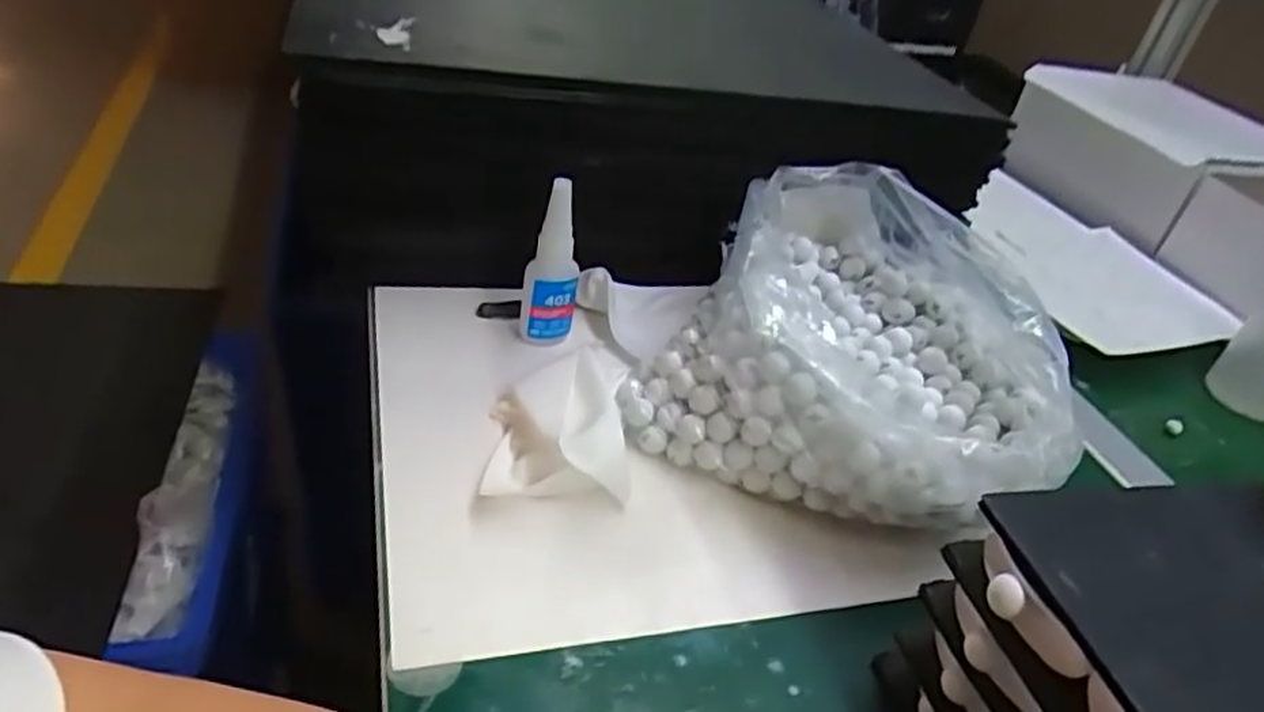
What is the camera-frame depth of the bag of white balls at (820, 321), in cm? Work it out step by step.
Edge pixels: (617, 391), (1070, 391)
True size across the view ~ 27.0 cm
Apparent size = 1070 - 617 = 453 px
Focal length ~ 810 px
Depth = focal length * true size / apparent size = 810 * 27.0 / 453 = 48.3 cm
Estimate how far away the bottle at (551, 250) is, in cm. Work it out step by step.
Edge pixels: (563, 177), (543, 344)
True size across the view ~ 10.3 cm
Apparent size = sqrt((563 - 543)**2 + (344 - 177)**2) = 168 px
Depth = focal length * true size / apparent size = 810 * 10.3 / 168 = 49.7 cm
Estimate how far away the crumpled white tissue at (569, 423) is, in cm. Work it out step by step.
Edge pixels: (580, 347), (580, 491)
True size across the view ~ 7.7 cm
Apparent size = 491 - 347 = 144 px
Depth = focal length * true size / apparent size = 810 * 7.7 / 144 = 43.3 cm
